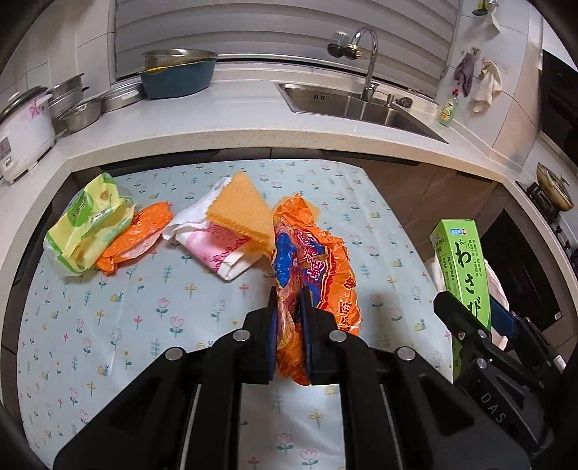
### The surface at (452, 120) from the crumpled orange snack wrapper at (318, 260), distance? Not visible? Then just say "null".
Around 127.7 centimeters.

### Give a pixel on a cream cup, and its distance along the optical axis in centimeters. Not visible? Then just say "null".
null

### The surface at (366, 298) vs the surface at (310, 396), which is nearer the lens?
The surface at (310, 396).

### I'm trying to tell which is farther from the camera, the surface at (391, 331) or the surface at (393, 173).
The surface at (393, 173).

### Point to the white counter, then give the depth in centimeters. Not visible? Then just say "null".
(252, 126), 39.5 centimeters

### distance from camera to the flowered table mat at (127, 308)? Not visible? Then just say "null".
Around 20.5 centimeters.

